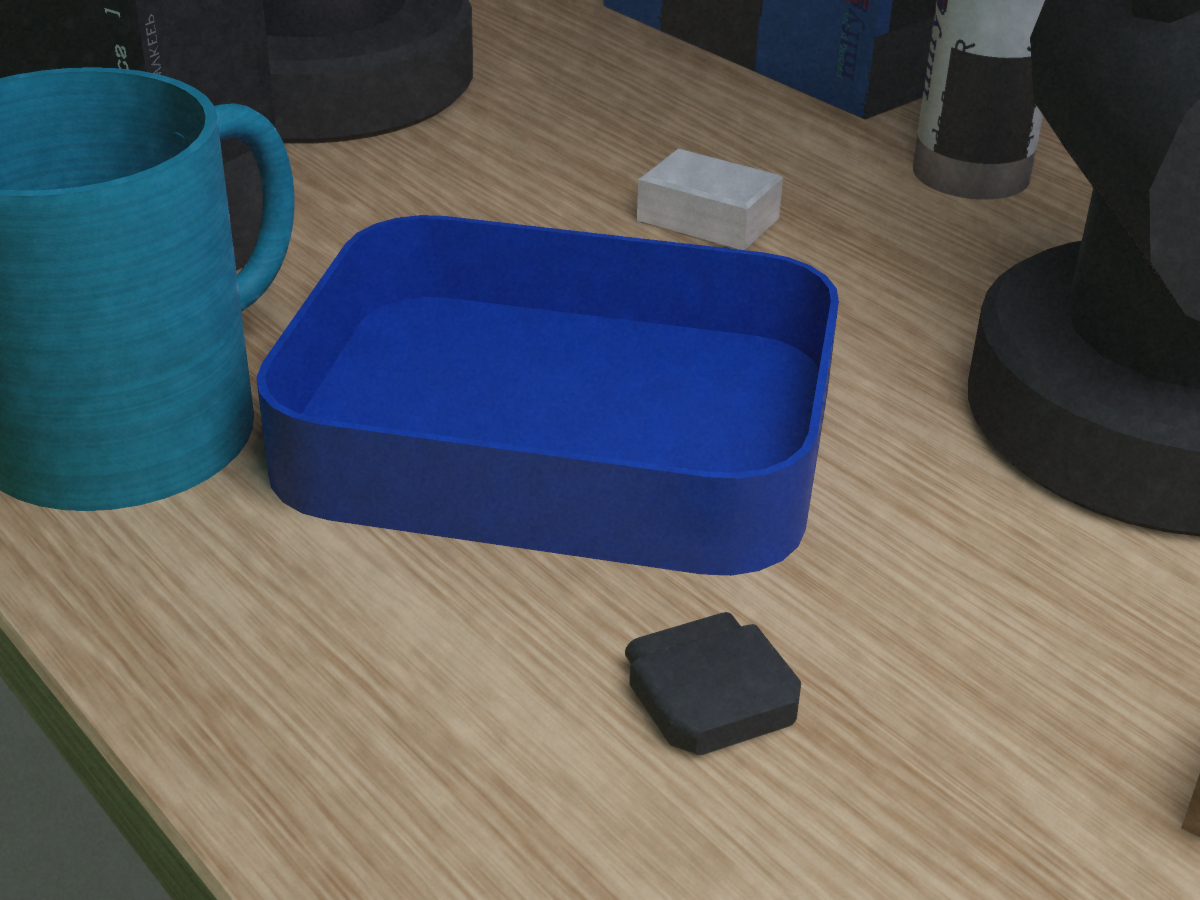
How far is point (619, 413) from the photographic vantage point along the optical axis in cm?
49.3

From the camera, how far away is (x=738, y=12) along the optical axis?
714 mm

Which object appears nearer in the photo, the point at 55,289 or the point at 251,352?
the point at 55,289

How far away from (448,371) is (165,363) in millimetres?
101

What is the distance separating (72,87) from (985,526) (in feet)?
0.94

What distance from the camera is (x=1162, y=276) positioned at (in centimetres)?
41.0

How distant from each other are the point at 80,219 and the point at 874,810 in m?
0.24

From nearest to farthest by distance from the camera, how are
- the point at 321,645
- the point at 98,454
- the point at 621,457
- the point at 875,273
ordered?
the point at 321,645, the point at 98,454, the point at 621,457, the point at 875,273

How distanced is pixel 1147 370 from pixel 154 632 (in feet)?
0.92

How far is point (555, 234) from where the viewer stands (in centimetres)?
52.5

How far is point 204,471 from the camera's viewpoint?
464 mm

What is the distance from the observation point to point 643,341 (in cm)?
52.7

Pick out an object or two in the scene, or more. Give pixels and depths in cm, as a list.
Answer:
- tray (556, 382): 50.6 cm
- mug (125, 285): 41.8 cm

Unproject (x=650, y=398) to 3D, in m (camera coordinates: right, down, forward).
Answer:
(0.016, -0.016, 0.500)

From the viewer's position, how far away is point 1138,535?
17.88 inches

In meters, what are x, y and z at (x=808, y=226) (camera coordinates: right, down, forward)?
(0.078, -0.083, 0.602)

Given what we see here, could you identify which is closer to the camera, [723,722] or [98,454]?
[723,722]

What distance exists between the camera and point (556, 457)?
42.3 cm
